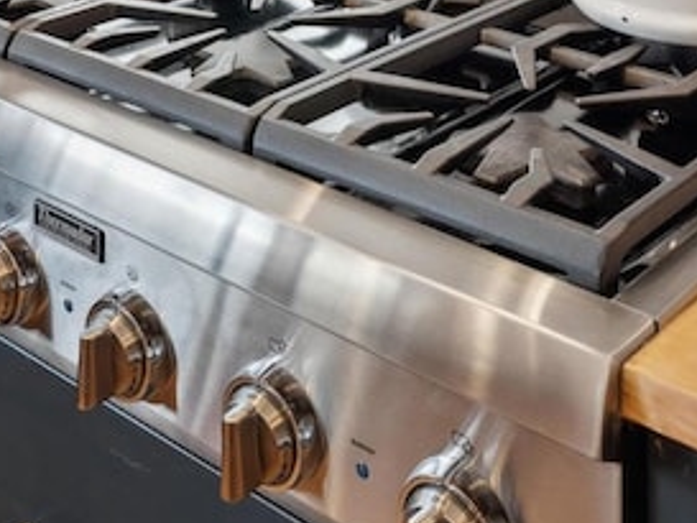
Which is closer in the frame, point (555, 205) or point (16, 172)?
point (555, 205)

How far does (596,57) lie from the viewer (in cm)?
107

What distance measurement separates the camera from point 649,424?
0.71m

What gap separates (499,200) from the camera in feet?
2.70

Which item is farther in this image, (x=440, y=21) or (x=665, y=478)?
(x=440, y=21)

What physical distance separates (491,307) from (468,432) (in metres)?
0.08

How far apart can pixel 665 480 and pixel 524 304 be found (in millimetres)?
115

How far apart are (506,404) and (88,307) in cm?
38

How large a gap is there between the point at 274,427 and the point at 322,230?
125 mm

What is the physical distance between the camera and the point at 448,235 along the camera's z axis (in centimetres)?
82

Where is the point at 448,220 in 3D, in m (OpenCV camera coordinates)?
(0.06, -0.02, 0.83)

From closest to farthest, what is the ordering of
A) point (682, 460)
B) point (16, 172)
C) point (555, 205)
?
point (682, 460) < point (555, 205) < point (16, 172)

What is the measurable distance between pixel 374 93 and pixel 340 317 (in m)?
0.24

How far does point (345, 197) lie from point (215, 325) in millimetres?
126

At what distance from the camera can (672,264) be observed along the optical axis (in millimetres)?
794

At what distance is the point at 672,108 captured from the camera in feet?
3.23

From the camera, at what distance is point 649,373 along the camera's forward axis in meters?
0.70

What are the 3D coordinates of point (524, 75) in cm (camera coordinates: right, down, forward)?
(13, -14, 103)

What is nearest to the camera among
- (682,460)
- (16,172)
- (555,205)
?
(682,460)

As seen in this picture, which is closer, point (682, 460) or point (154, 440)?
point (682, 460)

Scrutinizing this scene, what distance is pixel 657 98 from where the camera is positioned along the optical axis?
0.97 metres

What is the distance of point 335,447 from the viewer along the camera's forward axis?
0.85m

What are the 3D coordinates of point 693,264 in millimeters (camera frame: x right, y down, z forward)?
(194, 1, 792)
